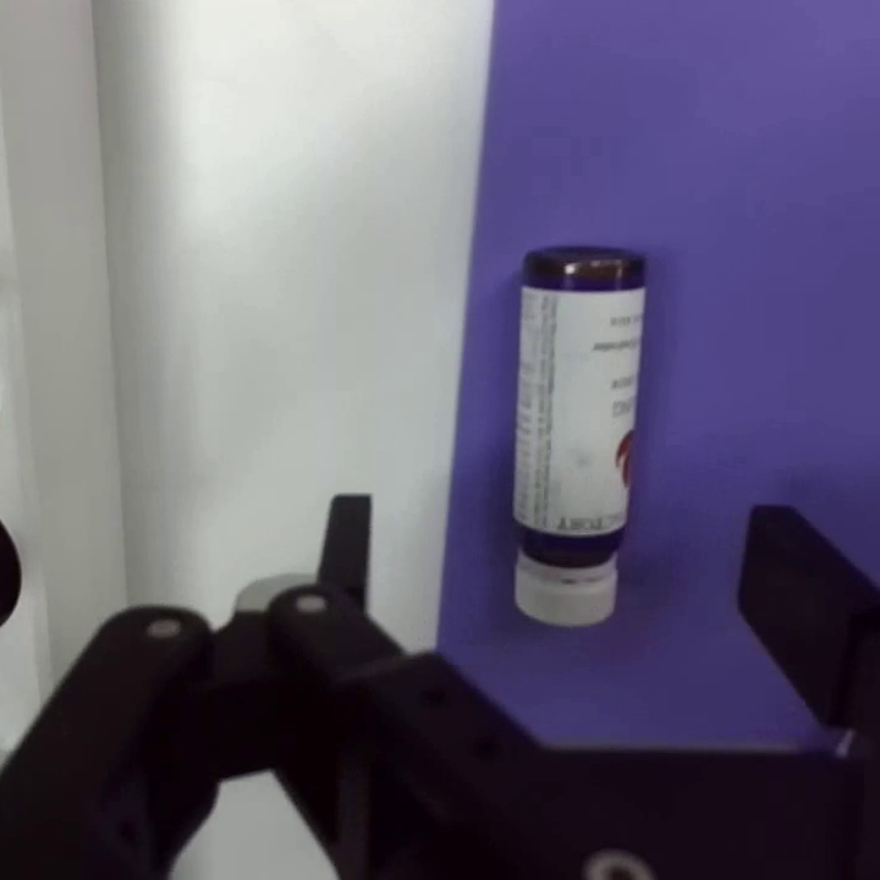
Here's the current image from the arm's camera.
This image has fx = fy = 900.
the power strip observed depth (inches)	7
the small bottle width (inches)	1
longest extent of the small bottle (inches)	3
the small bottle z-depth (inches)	7
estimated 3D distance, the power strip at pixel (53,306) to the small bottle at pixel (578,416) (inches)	4
